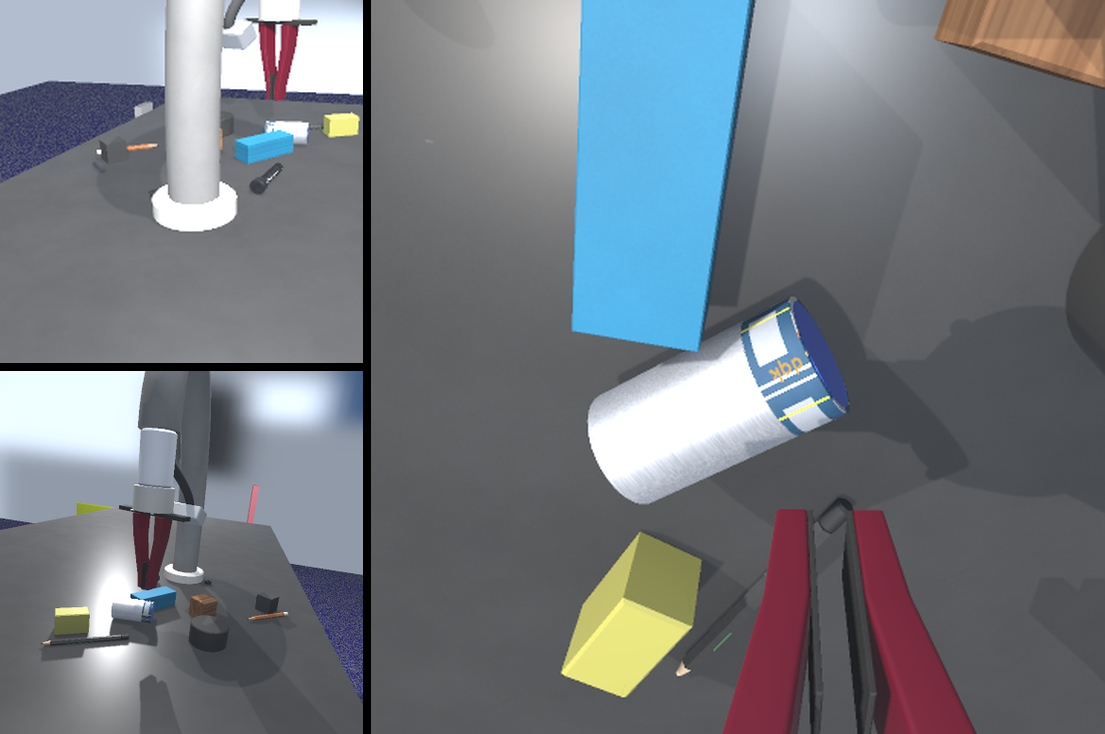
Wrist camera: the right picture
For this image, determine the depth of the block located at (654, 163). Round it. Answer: 0.12 m
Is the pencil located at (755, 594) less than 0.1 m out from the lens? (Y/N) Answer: N
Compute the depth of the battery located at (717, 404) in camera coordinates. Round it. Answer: 0.15 m
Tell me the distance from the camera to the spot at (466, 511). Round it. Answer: 0.21 m
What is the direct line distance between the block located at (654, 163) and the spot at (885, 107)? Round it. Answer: 0.06 m
